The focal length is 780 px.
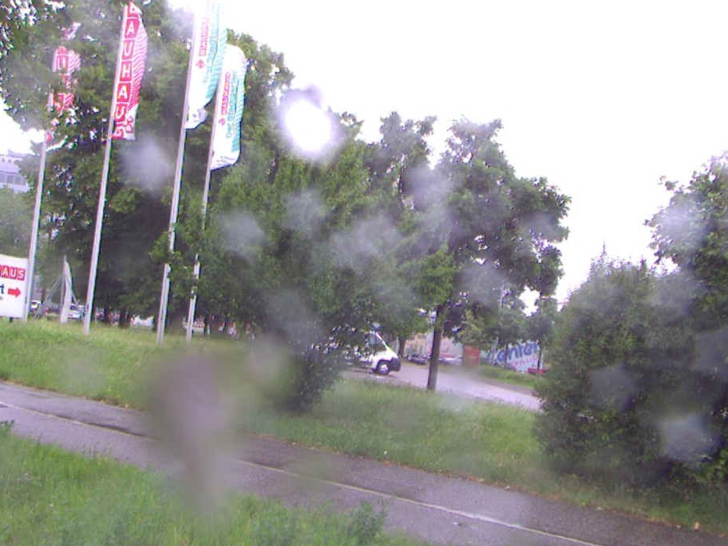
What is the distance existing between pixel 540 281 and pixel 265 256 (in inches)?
384

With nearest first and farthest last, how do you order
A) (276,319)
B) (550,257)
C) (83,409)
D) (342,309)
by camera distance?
(83,409)
(276,319)
(342,309)
(550,257)

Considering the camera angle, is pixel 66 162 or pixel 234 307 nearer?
pixel 234 307

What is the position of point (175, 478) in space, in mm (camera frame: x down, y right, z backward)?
(1960, -1878, -7608)

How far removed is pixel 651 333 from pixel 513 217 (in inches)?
425

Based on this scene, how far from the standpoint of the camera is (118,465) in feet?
22.9

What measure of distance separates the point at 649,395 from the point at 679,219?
2370 mm

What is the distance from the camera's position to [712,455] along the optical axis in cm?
898

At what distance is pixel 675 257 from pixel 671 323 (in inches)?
45.8

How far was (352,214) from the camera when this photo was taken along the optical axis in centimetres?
1236

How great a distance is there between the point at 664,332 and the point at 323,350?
6020 mm

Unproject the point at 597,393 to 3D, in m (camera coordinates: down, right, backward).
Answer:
(1.49, 3.00, -10.04)

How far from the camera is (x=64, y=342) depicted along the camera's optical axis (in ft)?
70.9

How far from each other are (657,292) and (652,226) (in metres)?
1.17

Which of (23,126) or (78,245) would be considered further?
(78,245)

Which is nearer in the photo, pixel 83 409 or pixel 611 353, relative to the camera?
pixel 611 353

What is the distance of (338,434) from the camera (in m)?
11.3

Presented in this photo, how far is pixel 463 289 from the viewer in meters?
18.1

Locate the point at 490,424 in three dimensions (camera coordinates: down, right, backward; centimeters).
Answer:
(254, 221, -1352)

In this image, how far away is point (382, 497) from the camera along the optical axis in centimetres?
773

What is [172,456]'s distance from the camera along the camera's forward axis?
8.70m

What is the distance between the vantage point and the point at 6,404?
1124cm

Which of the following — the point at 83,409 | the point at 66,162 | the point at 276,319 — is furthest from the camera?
the point at 66,162
